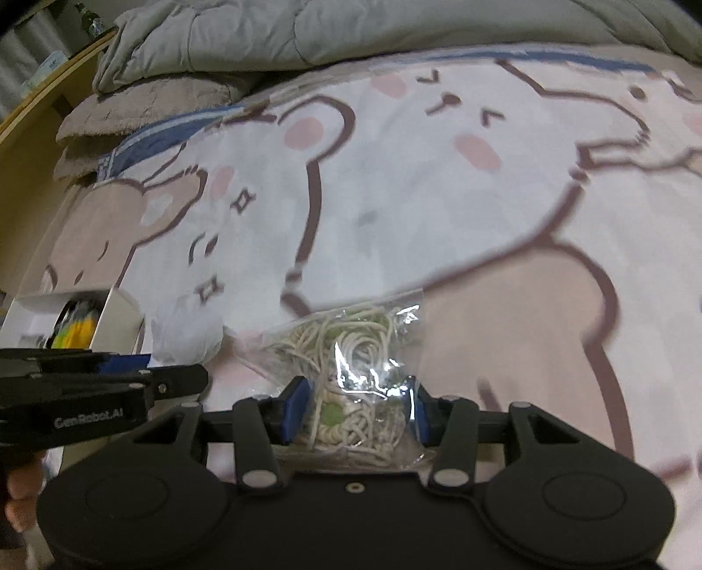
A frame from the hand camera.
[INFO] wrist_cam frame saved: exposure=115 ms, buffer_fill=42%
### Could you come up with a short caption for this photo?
Gripper reaching for a bagged item on a bed

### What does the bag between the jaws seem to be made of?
It seems to be made of thin, clear plastic.

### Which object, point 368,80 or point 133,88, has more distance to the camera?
Point 133,88

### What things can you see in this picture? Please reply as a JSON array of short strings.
["black gripper with blue-tipped jaws", "second black gripper arm", "hand at the left edge", "clear bag with pale cord-like strands", "crumpled whitish bundle", "white box with colourful items", "cartoon-print bedding", "grey-green folded bedding", "beige textured pillow or cushion", "small green bottle"]

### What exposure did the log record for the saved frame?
115 ms

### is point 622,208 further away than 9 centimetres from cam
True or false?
True

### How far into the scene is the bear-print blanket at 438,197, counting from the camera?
21.7 centimetres

